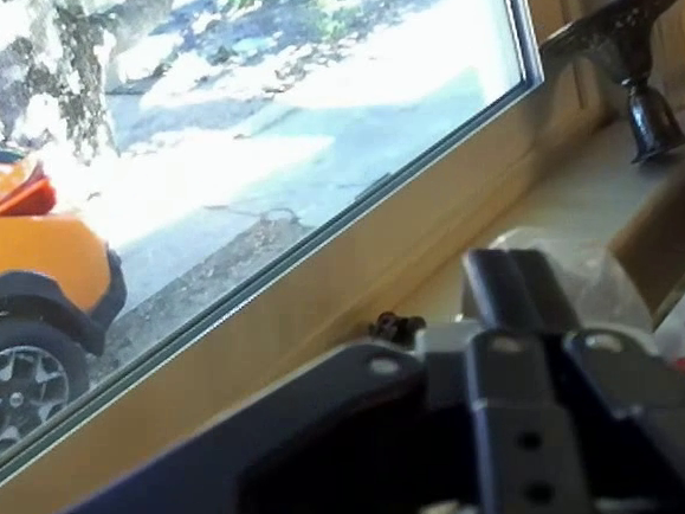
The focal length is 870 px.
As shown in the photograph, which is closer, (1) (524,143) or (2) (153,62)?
(2) (153,62)

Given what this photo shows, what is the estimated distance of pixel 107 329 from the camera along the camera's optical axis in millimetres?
403

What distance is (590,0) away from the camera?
1.898ft

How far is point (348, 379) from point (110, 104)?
315 mm

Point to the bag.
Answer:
(596, 280)

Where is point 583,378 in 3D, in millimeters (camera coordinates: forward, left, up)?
(119, -33, -16)

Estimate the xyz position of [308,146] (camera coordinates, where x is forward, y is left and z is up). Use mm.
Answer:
(480, 19, 62)

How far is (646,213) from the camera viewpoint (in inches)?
19.68

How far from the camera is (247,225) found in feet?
1.492

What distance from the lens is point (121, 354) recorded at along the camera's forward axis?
407 millimetres

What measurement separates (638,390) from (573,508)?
3.1 centimetres

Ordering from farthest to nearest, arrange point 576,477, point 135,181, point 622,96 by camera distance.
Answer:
point 622,96 > point 135,181 > point 576,477

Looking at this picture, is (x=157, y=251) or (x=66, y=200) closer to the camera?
(x=66, y=200)

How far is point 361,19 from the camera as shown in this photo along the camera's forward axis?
0.500m

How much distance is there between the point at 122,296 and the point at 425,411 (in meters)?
0.307

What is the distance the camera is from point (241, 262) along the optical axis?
0.451m

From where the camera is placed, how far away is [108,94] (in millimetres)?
398

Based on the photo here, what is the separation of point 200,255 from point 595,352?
32.9cm

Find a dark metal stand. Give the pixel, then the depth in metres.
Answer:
(637,79), 0.527 metres
